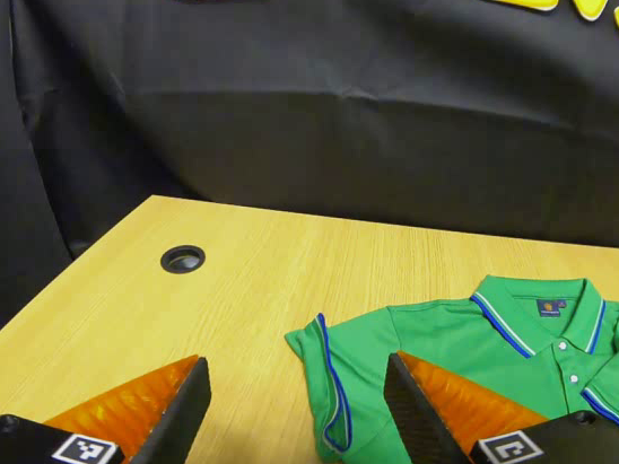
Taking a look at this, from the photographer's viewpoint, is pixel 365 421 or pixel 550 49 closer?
pixel 365 421

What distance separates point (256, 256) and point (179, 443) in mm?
308

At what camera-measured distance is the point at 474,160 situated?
39.4cm

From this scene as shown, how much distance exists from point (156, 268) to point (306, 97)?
0.282 m

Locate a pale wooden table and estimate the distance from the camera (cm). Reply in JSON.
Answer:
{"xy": [216, 304], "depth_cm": 33.3}

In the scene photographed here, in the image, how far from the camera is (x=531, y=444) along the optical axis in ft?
0.206

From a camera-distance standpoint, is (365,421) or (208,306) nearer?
(365,421)

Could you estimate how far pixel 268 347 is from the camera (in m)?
0.292

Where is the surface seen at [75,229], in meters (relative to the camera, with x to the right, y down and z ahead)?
(-0.459, -0.001, 0.602)

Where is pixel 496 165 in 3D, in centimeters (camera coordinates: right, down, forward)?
(22.7, -9.0, 38.9)

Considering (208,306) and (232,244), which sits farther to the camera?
(232,244)

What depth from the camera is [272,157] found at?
451 mm

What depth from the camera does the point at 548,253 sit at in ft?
1.280

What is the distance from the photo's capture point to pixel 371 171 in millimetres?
432

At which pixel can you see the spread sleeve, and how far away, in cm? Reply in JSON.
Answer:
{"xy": [331, 383], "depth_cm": 24.7}

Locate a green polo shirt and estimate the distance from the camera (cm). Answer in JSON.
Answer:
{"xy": [487, 359], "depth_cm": 26.8}

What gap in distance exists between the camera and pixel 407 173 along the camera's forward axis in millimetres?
423

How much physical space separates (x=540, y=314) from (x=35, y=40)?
2.698 ft

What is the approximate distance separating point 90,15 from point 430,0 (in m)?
0.469

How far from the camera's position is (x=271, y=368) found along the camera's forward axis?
10.71 inches
